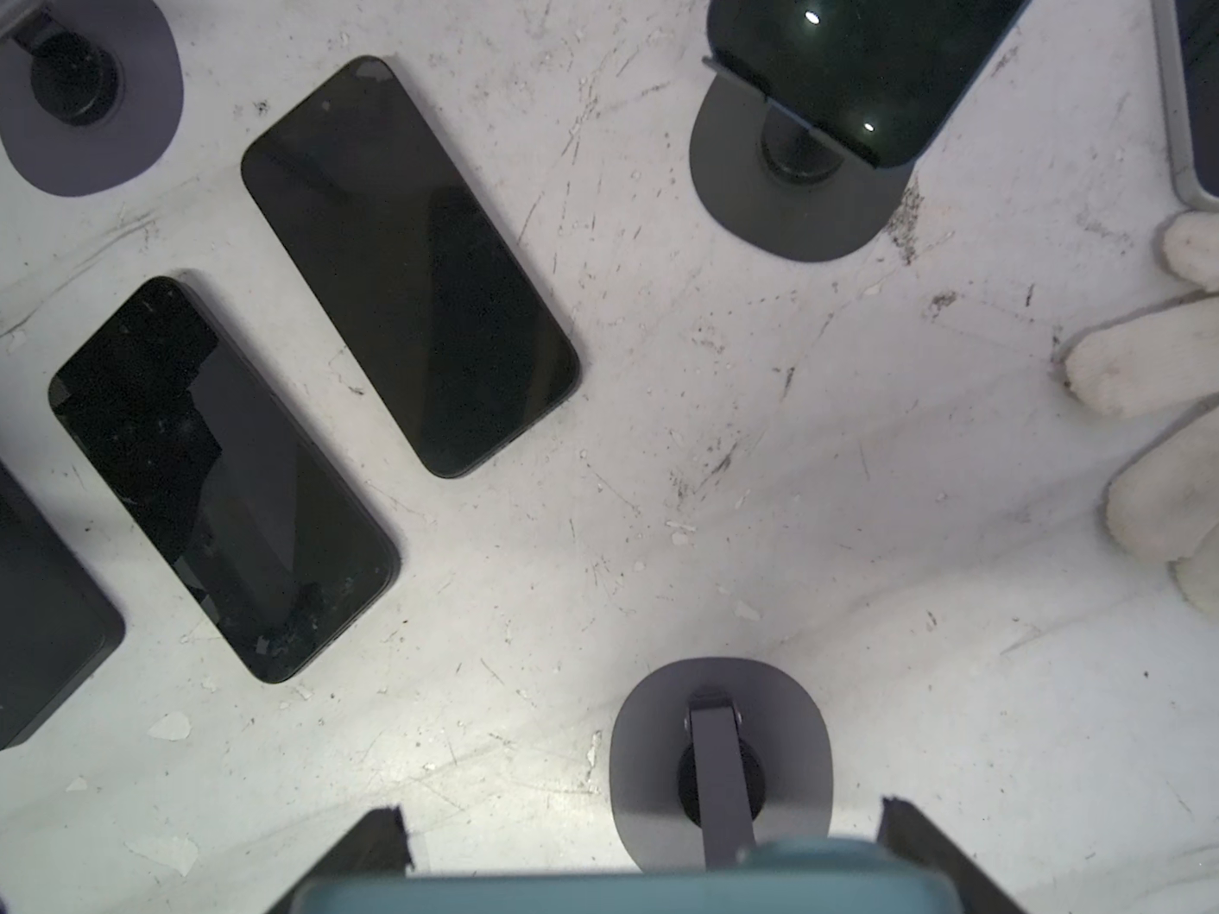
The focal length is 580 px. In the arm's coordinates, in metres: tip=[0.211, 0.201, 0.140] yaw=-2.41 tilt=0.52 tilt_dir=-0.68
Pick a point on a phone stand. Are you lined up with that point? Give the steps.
Phone stand: pixel (721, 753)
Spot straight below the gripper: (666, 667)
Gap right in the picture ~ 0.019 m
Gap up in the picture ~ -0.020 m
Picture right, in the arm's axes = (cos(yaw), sin(yaw)) = (cos(-2.41), sin(-2.41)) = (-0.744, -0.668)
Picture up, in the arm's axes = (-sin(yaw), cos(yaw)) = (0.668, -0.744)
Move = gap right * picture right + gap up * picture up = 0.019 * (-0.744, -0.668) + (-0.020) * (0.668, -0.744) = (-0.027, 0.002) m
Target = tip + move = (0.211, 0.201) + (-0.027, 0.002) = (0.184, 0.203) m
Distance to move = sqrt((-0.027)**2 + 0.002**2) = 0.027 m
Lined up (within 0.02 m)? 0.027 >= 0.02, so no
